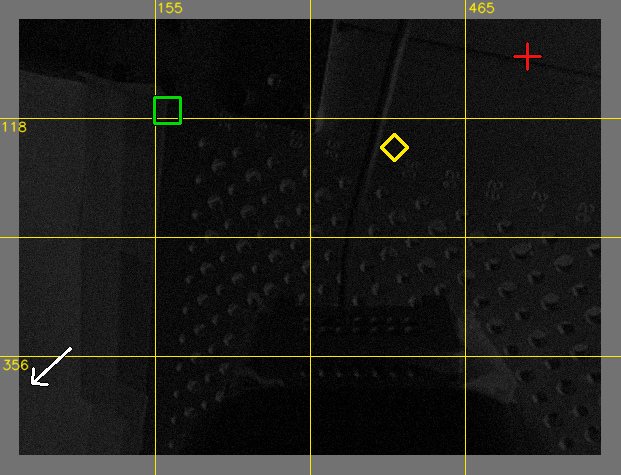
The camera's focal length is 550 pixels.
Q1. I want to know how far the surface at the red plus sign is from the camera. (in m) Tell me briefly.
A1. 0.229 m.

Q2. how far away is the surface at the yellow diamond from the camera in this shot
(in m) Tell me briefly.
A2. 0.260 m from the camera.

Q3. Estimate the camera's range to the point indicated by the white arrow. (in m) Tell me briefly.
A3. Estimated at 0.399 m.

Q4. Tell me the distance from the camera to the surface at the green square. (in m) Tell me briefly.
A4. Depth: 0.300 m.

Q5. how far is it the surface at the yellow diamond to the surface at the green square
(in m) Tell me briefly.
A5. Around 0.125 m, point to point.

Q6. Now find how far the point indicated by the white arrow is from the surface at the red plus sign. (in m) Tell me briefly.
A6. 0.378 m

